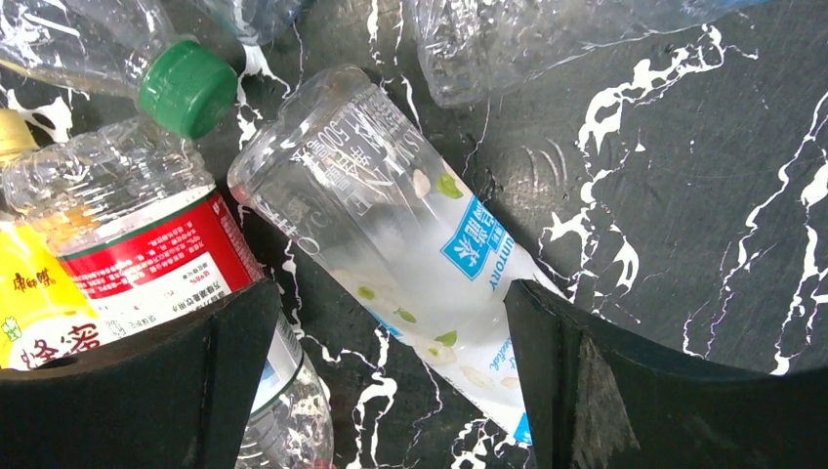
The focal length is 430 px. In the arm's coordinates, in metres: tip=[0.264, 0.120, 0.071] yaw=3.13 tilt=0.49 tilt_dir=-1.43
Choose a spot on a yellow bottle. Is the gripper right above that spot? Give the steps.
Yellow bottle: pixel (53, 327)
Where the gripper would land: (394, 273)
Error right in the picture: about -0.140 m
Error up in the picture: about -0.026 m
Picture right, in the arm's axes = (cos(yaw), sin(yaw)) = (cos(3.13), sin(3.13)) = (-1.000, 0.012)
Picture up, in the arm's axes = (-sin(yaw), cos(yaw)) = (-0.012, -1.000)
Move = error right * picture right + error up * picture up = -0.140 * (-1.000, 0.012) + (-0.026) * (-0.012, -1.000) = (0.140, 0.024) m
Target = tip + move = (0.264, 0.120) + (0.140, 0.024) = (0.404, 0.144) m
Distance to move = sqrt(0.140^2 + 0.024^2) = 0.142 m
Lined up (within 0.02 m)? 0.142 >= 0.02, so no
